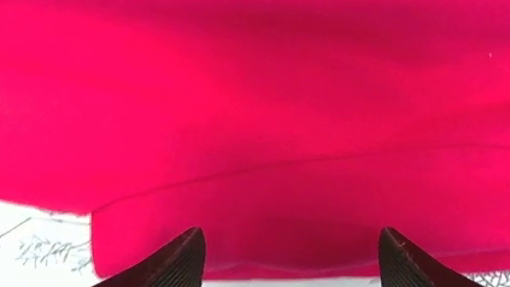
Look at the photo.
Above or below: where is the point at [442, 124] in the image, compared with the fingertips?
above
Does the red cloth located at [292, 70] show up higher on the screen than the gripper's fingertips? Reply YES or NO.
YES
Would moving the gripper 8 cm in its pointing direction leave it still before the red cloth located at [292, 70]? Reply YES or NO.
NO
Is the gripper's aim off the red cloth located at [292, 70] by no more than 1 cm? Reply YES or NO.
NO
